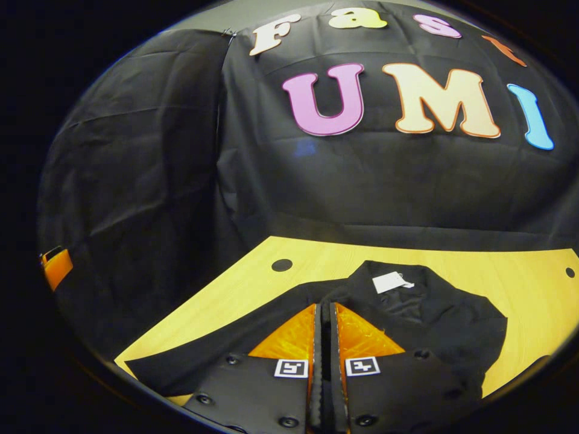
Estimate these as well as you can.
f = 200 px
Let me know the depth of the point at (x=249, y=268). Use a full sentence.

The z-distance from the camera to the point at (x=249, y=268) is 472 millimetres.

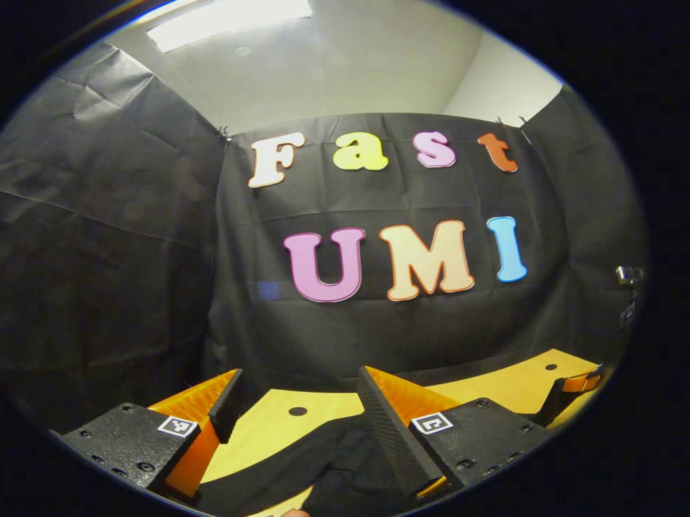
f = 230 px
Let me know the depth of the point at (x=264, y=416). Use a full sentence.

The z-distance from the camera to the point at (x=264, y=416) is 426 millimetres.

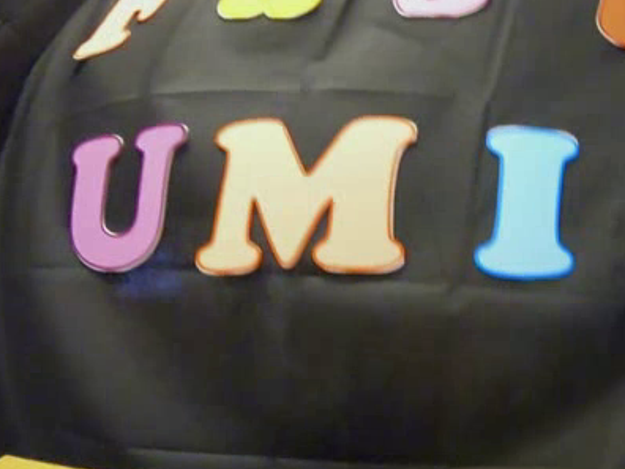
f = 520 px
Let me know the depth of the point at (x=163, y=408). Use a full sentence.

The z-distance from the camera to the point at (x=163, y=408) is 895 millimetres.

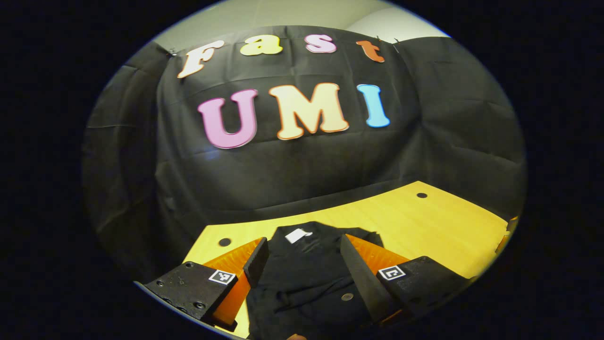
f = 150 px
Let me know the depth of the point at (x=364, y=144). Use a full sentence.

The z-distance from the camera to the point at (x=364, y=144) is 683 millimetres.

